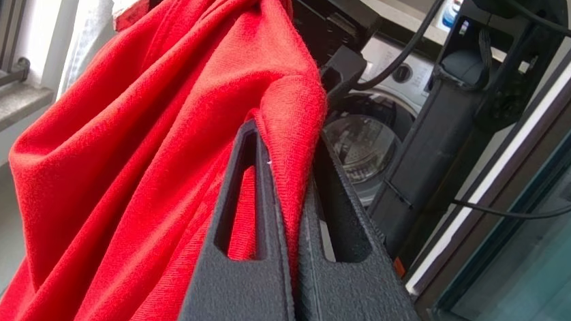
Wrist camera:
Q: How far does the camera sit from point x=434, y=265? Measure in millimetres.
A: It's roughly 1665 millimetres from the lens.
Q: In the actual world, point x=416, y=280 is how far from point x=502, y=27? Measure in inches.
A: About 56.6 inches.
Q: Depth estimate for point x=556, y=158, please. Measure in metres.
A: Roughly 1.523 metres.
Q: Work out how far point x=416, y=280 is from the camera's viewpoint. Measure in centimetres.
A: 171.6 centimetres from the camera.
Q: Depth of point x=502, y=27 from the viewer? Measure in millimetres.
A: Approximately 426 millimetres.
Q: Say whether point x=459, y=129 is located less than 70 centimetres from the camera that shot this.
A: yes
